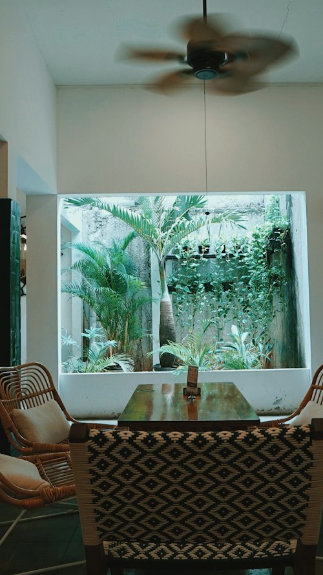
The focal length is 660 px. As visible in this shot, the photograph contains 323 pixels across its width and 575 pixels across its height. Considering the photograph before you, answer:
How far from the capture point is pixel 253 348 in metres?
7.80

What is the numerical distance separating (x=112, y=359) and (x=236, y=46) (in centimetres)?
481

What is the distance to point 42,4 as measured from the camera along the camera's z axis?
5.51 m

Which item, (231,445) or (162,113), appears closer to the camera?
(231,445)

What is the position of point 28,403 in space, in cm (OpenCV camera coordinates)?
(-85, 74, 432)

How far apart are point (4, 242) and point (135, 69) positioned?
2717mm

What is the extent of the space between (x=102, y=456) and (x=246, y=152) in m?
5.65

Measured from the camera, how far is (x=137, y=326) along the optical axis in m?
7.98

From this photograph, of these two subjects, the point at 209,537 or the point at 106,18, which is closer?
the point at 209,537

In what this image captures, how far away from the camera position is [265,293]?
7.82 meters

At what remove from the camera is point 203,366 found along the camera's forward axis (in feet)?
24.8

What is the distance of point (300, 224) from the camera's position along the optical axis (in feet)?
24.4

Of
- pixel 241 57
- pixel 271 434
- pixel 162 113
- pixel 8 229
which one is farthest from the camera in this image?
pixel 162 113

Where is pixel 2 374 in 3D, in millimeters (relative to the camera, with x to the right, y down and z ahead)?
(-976, 532, 4146)

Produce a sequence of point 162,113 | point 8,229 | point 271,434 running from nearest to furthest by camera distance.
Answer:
point 271,434 → point 8,229 → point 162,113

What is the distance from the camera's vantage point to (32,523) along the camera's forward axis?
3.80m

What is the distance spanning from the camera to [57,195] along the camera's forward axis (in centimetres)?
726

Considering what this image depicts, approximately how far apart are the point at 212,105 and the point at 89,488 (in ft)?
19.0

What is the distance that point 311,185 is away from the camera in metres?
7.16

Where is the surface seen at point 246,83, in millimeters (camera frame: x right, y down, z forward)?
(506, -1214, 3876)

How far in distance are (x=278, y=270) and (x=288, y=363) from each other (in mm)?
1091

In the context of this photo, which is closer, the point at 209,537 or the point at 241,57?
the point at 209,537

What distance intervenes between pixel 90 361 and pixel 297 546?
5904 mm
